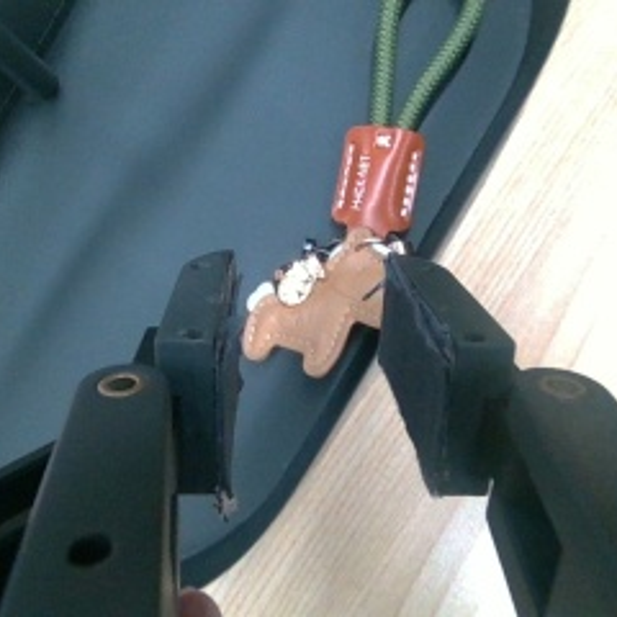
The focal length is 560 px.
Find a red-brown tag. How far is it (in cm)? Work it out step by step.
Pixel: (381, 147)
Edge pixels: (369, 227), (388, 126)
Size in pixels = √((388 − 369)² + (227 − 126)²) = 103 px
Real size ≈ 3.4 cm
Distance from the camera = focal length × real size ÷ size in pixels = 560 × 3.4 ÷ 103 = 18.5 cm
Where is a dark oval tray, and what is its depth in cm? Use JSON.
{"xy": [52, 199], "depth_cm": 19.8}
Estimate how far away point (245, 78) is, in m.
0.194
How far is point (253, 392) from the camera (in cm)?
19.2
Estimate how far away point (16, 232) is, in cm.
19.8
